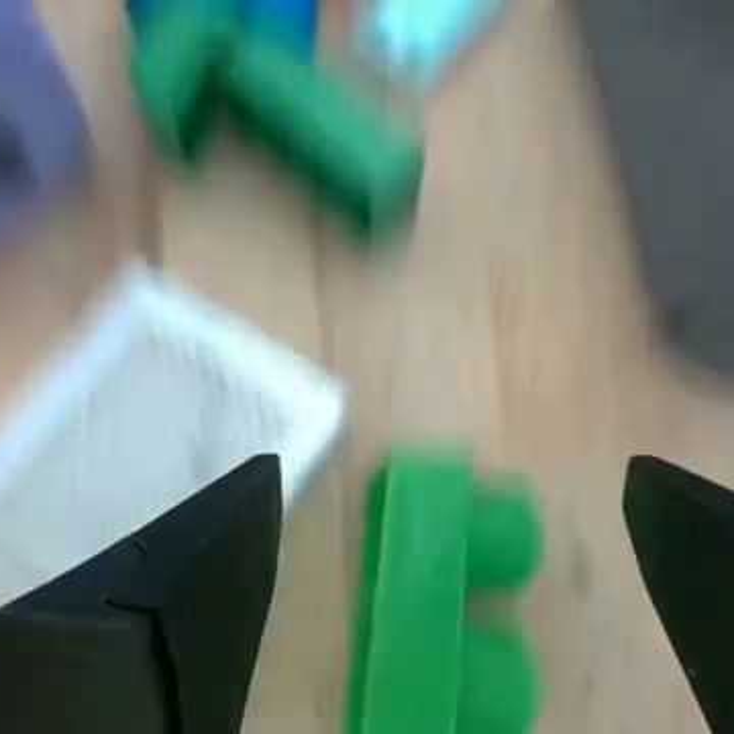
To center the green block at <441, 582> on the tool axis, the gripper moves 1 mm to the left and 31 mm down.
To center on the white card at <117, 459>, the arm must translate left.
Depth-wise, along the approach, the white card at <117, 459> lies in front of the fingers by 35 mm.
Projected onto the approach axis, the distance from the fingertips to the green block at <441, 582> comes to 13 mm.
